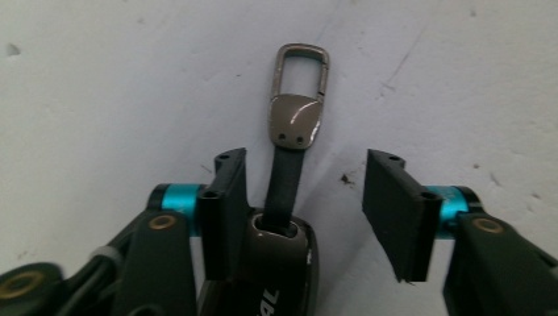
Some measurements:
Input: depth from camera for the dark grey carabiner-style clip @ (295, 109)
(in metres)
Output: 0.11 m
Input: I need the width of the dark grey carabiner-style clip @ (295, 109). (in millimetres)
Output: 20 mm
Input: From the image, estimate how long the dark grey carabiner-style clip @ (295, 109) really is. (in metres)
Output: 0.04 m
